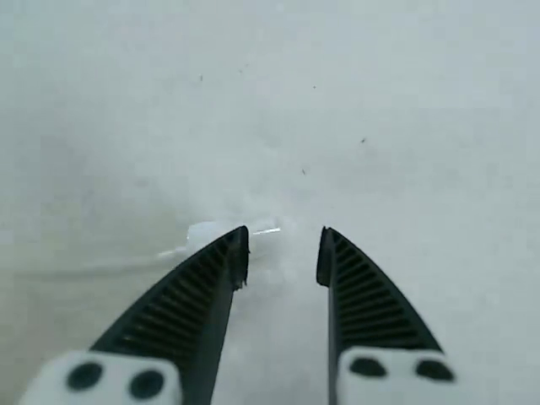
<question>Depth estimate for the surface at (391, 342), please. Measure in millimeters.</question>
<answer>The depth is 85 mm.</answer>
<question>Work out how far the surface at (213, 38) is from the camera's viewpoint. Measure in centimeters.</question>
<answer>That's 18.0 cm.</answer>
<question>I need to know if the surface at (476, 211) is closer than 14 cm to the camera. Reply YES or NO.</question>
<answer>NO</answer>
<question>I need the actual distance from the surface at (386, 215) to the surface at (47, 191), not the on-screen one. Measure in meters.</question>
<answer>I get 0.172 m.</answer>
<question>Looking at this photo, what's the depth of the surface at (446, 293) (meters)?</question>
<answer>That's 0.184 m.</answer>
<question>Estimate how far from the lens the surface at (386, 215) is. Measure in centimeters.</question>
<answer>Roughly 18.2 cm.</answer>
